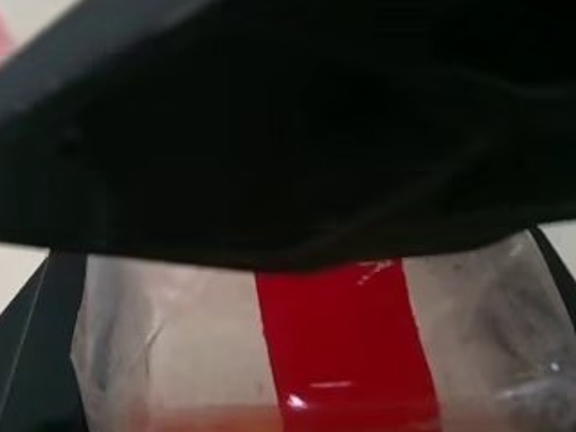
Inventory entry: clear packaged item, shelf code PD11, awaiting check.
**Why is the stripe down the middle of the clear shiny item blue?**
The stripe isn't blue; it is red.

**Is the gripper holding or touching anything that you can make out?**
Can't tell; a dark shape blocks the view

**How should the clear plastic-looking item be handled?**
Grip it gently, since the clear material looks thin and could crumple or tear.

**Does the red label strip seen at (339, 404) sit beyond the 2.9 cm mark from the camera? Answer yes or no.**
yes

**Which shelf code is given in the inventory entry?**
PD11

